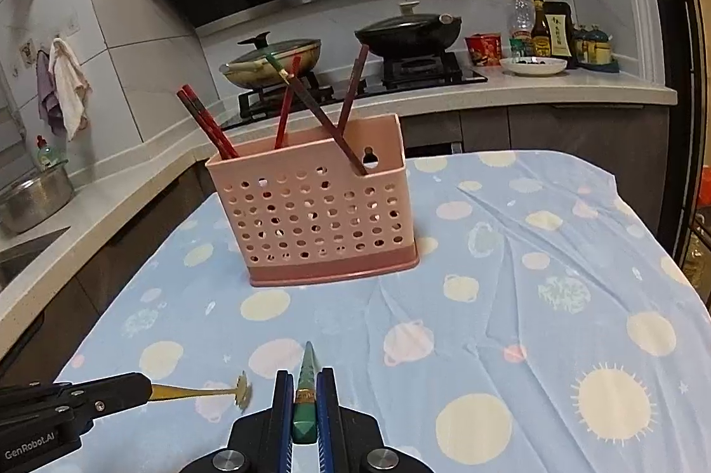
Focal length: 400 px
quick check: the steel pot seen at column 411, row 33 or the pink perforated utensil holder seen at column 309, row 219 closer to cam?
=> The pink perforated utensil holder.
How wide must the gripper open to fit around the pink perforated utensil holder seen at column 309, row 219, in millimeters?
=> About 178 millimeters.
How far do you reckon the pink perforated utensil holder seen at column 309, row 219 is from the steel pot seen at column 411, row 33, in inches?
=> About 32.4 inches.
